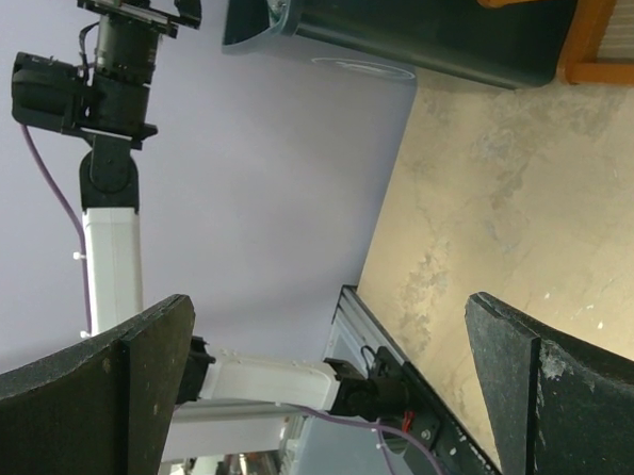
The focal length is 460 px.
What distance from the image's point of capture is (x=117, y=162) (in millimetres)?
479

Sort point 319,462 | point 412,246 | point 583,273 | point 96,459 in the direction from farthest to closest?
1. point 319,462
2. point 412,246
3. point 583,273
4. point 96,459

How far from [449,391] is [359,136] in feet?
1.520

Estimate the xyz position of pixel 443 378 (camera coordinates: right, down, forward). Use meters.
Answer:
(0.188, 0.210, 0.671)

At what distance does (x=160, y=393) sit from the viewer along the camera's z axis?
12.0cm

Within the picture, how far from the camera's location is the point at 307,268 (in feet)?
3.056

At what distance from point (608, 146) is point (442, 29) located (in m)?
0.213

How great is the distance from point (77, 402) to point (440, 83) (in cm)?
76.6

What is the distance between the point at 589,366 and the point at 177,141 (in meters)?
0.744

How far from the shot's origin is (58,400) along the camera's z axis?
76mm

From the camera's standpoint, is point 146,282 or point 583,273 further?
point 146,282

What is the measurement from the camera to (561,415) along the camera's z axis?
0.085 metres

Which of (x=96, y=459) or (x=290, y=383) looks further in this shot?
(x=290, y=383)

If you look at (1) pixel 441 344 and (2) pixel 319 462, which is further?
(2) pixel 319 462

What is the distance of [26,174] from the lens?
70.0 cm

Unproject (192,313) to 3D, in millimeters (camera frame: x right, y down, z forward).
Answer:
(-42, 25, 154)

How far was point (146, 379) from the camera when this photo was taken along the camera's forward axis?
4.40 inches

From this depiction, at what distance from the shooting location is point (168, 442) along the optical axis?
3.746 feet

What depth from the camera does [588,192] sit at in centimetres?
48.6

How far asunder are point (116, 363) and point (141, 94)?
1.436 feet

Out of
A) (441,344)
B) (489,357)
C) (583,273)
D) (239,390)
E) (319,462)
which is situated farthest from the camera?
(319,462)

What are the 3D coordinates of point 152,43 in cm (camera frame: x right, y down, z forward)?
(-16.5, -19.5, 47.0)

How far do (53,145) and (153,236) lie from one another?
8.09 inches
